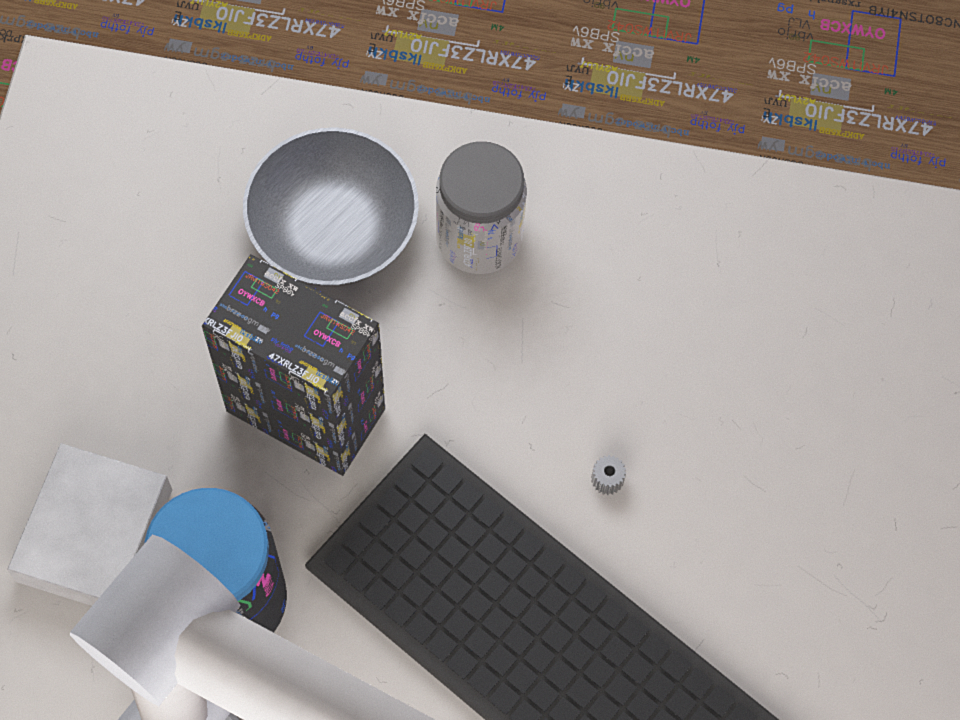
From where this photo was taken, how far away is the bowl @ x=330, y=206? roughly 1.48 m
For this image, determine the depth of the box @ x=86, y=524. roughly 1.35 m
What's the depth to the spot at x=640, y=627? roughly 1.34 m
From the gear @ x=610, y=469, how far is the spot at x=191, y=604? roughly 0.59 m
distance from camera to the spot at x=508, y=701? roughly 1.32 m
